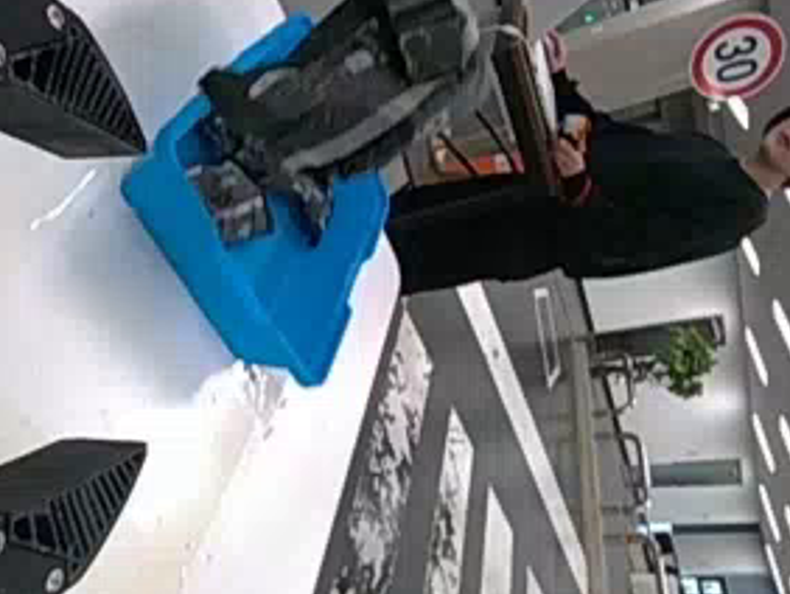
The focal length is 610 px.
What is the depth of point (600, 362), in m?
8.53
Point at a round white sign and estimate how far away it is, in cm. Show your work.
Location: (740, 54)
Edge pixels: (736, 15), (736, 96)
Size in the image = 96 − 15 = 81 px
Actual size ≈ 39.8 cm
Distance from the camera = focal length × actual size / size in the image = 610 × 39.8 / 81 = 299.7 cm
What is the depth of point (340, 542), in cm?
208.4
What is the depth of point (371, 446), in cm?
242.3
